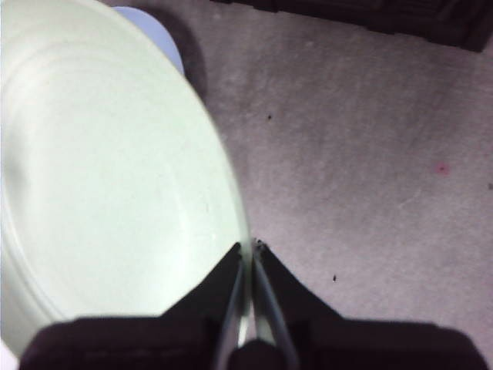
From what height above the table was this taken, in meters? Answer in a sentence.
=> The lens's height over the table is 0.328 m.
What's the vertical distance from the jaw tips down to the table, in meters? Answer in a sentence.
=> To bring its tips level with the table, the hand must descend 0.205 m.
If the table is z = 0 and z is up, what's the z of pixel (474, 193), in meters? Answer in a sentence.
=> Measured up from the table, pixel (474, 193) is at 0.000 m.
